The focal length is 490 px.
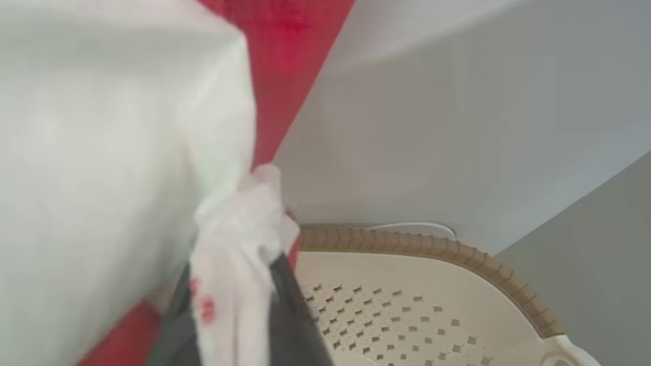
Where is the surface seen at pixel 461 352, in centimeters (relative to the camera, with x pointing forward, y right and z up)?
(27.3, 6.9, -8.7)

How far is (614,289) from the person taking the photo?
450 mm

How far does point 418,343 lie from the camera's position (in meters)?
0.288

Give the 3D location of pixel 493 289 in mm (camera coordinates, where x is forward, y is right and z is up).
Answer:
(257, 80, -51)

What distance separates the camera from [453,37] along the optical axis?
0.507 ft

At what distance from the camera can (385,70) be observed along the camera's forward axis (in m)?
0.160

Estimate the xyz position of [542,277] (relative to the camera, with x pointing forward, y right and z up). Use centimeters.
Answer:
(43.0, 17.1, -7.5)

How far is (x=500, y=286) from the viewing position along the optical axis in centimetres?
25.6

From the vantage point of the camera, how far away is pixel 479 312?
263 mm

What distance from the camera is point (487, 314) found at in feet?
0.855

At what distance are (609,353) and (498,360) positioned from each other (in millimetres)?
207

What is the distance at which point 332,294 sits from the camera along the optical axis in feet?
0.937

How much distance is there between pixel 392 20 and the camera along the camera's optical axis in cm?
14.6
